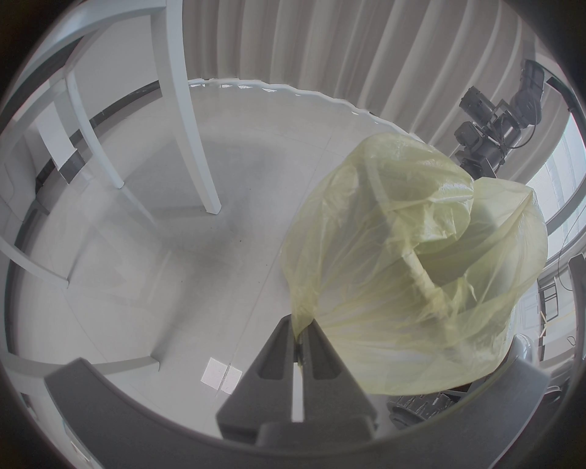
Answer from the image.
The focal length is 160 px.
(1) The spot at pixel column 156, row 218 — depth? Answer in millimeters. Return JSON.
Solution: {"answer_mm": 306}
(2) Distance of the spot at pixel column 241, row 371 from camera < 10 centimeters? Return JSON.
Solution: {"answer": false}
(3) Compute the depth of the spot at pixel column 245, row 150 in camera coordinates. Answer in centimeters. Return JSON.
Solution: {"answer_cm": 46.2}
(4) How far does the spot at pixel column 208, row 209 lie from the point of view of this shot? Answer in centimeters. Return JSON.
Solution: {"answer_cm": 32.3}
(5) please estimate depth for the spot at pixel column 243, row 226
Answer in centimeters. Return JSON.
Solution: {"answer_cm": 33.6}
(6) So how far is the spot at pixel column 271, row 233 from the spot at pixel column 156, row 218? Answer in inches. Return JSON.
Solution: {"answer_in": 11.4}
